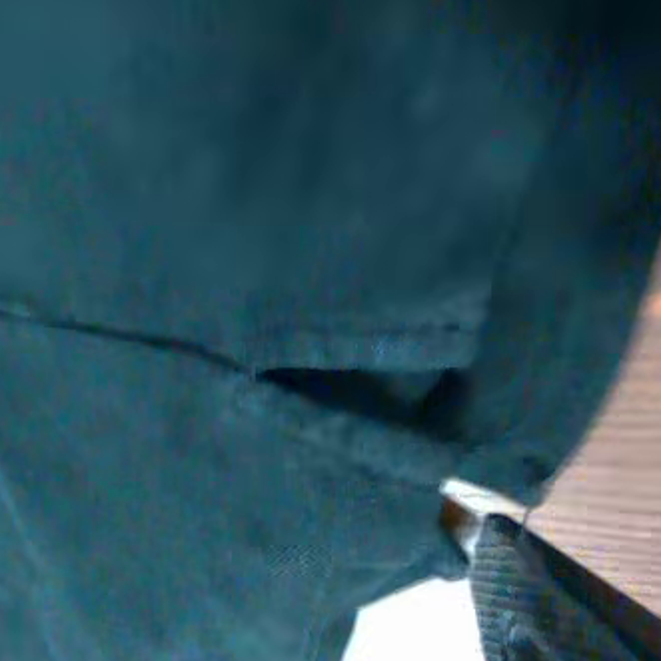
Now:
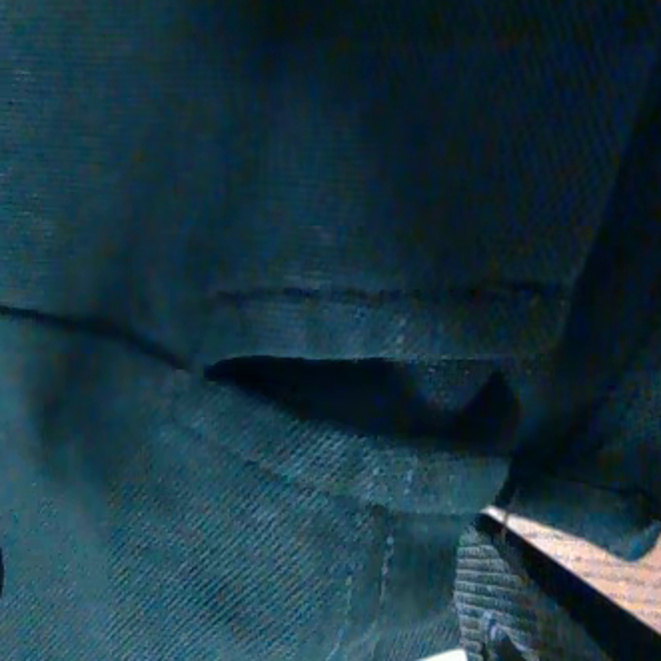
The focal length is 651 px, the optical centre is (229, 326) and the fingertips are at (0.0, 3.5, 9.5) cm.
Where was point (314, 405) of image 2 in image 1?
[325, 398]
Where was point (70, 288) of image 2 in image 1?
[165, 320]
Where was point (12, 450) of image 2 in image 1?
[113, 429]
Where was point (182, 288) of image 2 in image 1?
[243, 322]
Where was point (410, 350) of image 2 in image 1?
[384, 365]
